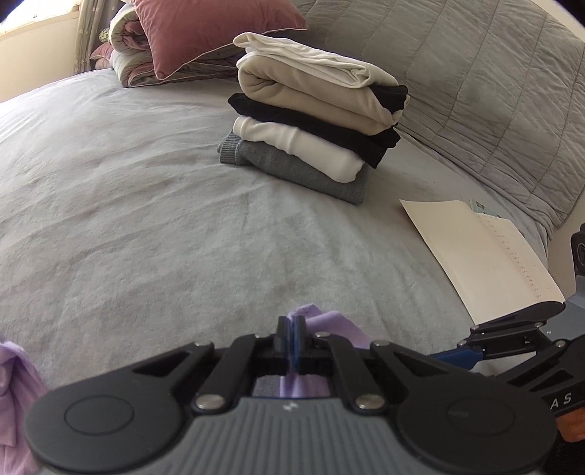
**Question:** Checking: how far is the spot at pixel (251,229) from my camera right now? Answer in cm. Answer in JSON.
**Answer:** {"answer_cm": 24.6}

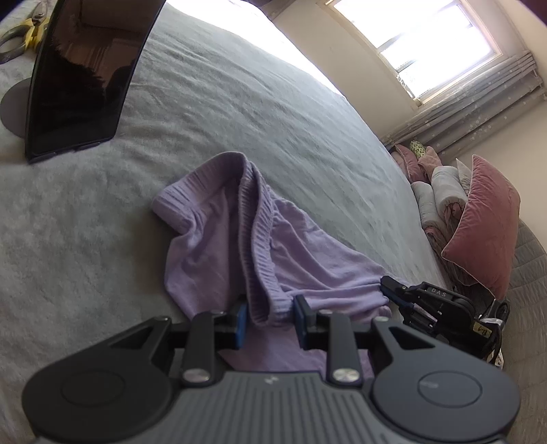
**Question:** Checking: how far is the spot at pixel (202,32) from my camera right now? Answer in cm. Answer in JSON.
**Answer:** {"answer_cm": 35.2}

